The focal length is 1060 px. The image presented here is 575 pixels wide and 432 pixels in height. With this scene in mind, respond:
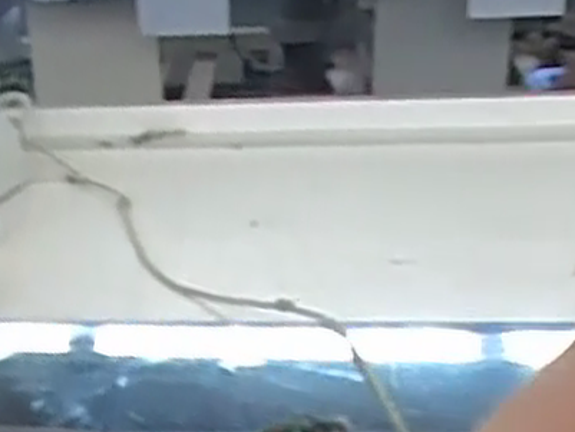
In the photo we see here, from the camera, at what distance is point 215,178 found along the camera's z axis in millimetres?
729

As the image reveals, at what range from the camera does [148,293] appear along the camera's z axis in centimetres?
57.3

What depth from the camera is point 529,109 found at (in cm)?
75.2

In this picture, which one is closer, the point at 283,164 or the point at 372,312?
the point at 372,312

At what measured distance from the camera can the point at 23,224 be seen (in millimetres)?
652

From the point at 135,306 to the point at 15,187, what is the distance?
17.8 cm

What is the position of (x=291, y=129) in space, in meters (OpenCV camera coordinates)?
(0.003, -0.060, 0.753)

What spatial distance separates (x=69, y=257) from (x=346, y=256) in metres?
0.16

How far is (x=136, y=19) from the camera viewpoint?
2.65 m

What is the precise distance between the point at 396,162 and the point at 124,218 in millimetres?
199

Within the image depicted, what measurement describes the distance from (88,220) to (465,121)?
0.897 feet

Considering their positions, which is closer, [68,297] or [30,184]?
[68,297]

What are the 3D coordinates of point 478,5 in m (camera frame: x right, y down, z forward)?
(0.432, -0.482, 2.526)

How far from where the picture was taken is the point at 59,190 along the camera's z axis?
68.4cm

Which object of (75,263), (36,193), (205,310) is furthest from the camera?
(36,193)

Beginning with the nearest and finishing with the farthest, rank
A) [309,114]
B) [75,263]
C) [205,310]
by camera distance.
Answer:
[205,310]
[75,263]
[309,114]

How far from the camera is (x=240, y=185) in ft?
2.33

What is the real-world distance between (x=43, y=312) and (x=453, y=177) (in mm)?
305

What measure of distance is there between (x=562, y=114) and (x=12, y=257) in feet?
1.26

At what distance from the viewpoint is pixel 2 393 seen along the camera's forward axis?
1.500 ft

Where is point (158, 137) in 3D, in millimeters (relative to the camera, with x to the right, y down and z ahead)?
(-92, -57, 759)

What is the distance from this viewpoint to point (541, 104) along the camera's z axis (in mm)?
750
